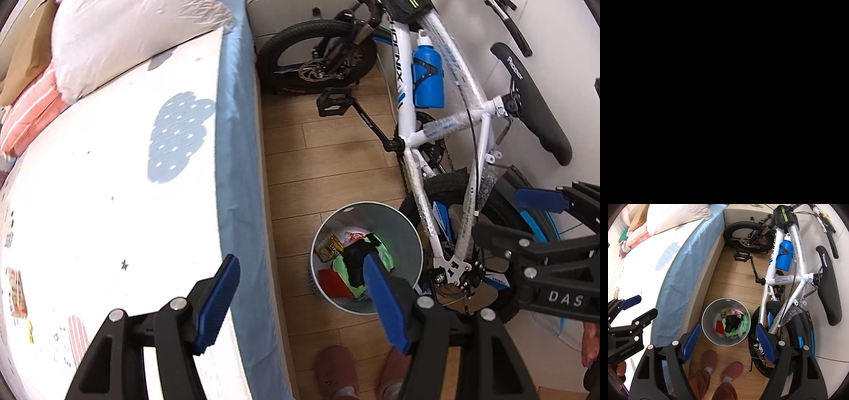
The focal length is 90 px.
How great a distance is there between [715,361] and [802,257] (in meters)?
0.784

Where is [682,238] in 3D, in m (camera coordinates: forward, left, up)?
(0.300, 0.202, 0.275)

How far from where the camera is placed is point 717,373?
1.829 feet

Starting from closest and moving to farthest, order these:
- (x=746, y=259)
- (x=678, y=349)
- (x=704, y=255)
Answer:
(x=678, y=349) < (x=704, y=255) < (x=746, y=259)

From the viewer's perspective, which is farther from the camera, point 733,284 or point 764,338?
point 733,284

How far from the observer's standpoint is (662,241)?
336 mm

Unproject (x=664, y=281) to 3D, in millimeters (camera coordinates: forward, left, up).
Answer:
(243, 204, 61)

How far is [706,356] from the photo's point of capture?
576 millimetres

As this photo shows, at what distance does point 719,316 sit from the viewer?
25.33 inches

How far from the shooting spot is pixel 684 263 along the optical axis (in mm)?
310

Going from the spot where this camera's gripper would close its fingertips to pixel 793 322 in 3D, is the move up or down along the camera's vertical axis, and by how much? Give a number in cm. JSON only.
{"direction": "down", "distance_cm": 3.6}

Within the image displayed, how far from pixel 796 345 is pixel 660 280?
50.3 centimetres

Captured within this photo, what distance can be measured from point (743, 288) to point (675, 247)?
0.570 meters

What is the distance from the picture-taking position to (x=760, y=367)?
1.377 feet

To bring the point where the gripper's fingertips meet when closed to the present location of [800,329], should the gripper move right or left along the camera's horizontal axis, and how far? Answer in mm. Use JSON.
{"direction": "right", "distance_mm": 224}

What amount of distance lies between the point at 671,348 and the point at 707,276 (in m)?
0.544

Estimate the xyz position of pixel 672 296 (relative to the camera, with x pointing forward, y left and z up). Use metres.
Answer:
(0.287, 0.199, 0.016)

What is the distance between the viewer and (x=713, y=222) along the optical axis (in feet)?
1.314

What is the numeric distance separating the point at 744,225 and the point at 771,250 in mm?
511

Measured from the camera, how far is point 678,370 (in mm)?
44

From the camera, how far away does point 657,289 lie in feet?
0.763

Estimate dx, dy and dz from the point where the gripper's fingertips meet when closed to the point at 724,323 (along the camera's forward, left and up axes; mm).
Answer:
(467, 23, -114)

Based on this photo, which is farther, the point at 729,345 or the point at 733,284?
the point at 733,284

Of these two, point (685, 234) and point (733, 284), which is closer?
point (685, 234)

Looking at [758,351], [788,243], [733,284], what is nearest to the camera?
[788,243]

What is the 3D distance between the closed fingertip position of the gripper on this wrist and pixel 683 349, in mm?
75

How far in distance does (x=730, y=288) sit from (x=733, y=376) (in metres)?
0.668
